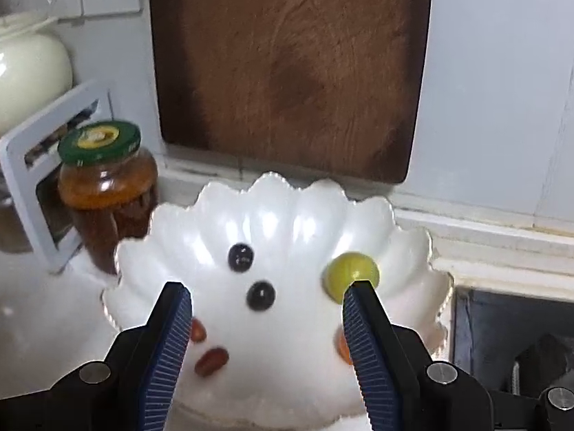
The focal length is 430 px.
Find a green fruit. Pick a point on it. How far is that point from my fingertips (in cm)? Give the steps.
Where the fingertips would meet: at (269, 294), depth ≈ 12.9 cm
Green fruit: at (347, 268), depth ≈ 36.3 cm
Forward = object depth − fingertip depth = 36.3 − 12.9 = 23.4 cm
Right of the fingertips ≈ 7.0 cm
Down from the fingertips ≈ 4.3 cm
Total distance = √(forward² + right² + down²) = √(23.4² + 7.0² + 4.3²) = 24.8 cm
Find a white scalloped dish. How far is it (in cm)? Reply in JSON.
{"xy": [285, 376], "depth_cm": 31.5}
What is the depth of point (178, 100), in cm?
43.7
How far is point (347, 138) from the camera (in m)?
0.389
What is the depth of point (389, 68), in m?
0.343
